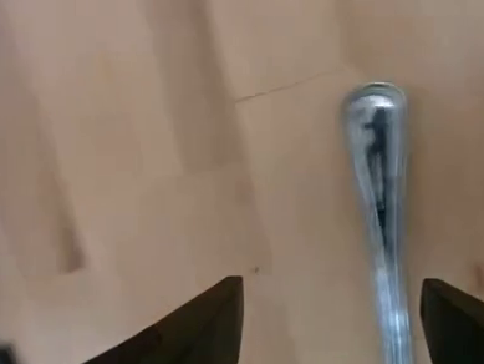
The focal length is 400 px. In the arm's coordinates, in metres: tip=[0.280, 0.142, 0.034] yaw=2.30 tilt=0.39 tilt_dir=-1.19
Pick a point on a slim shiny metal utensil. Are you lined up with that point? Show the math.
Slim shiny metal utensil: pixel (373, 114)
Going straight down, the gripper lands at: (364, 251)
Gap right in the image ≈ 0.002 m
Gap up in the image ≈ 0.048 m
Image right, in the arm's axes = (cos(yaw), sin(yaw)) = (cos(2.30), sin(2.30)) = (-0.666, 0.746)
Image up, in the arm's axes = (-sin(yaw), cos(yaw)) = (-0.746, -0.666)
Move = gap right × image right + gap up × image up = 0.002 × (-0.666, 0.746) + 0.048 × (-0.746, -0.666) = (-0.037, -0.030) m
Target = tip + move = (0.280, 0.142) + (-0.037, -0.030) = (0.243, 0.112) m
Distance to move = √((-0.037)² + (-0.030)²) = 0.048 m
Lined up (within 0.02 m)? 0.048 ≥ 0.02, so no
